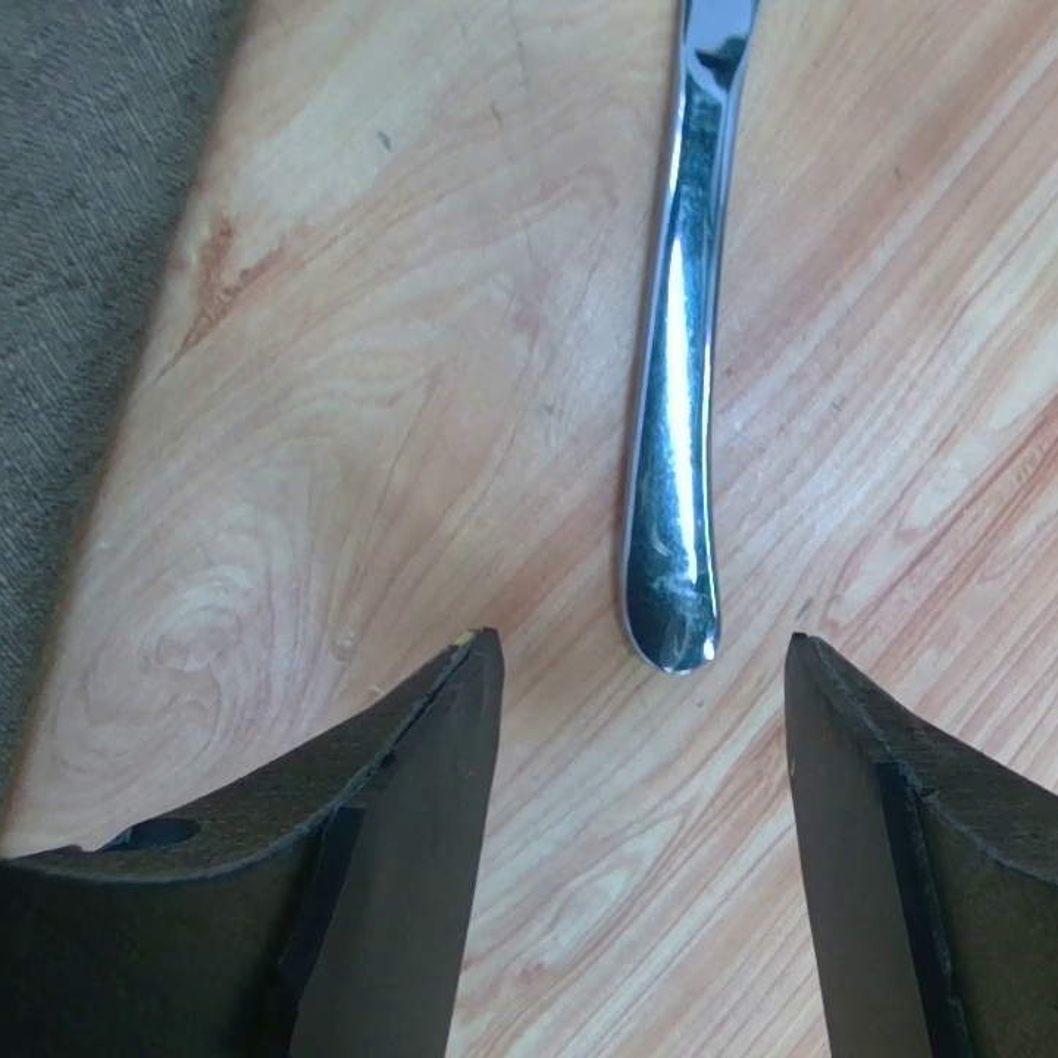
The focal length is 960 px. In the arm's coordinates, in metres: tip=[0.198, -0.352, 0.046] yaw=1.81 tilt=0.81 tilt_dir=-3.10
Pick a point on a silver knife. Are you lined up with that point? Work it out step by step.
Silver knife: pixel (669, 575)
Where the gripper would land, going straight down: (603, 619)
Error right in the picture ≈ 0.013 m
Error up in the picture ≈ 0.009 m
Picture right, in the arm's axes = (cos(yaw), sin(yaw)) = (cos(1.81), sin(1.81)) = (-0.237, 0.972)
Picture up, in the arm's axes = (-sin(yaw), cos(yaw)) = (-0.972, -0.237)
Move = error right · picture right + error up · picture up = 0.013 · (-0.237, 0.972) + 0.009 · (-0.972, -0.237) = (-0.012, 0.011) m
Target = tip + move = (0.198, -0.352) + (-0.012, 0.011) = (0.186, -0.341) m
Distance to move = √((-0.012)² + 0.011²) = 0.016 m
Lined up (within 0.02 m)? 0.016 < 0.02, so yes
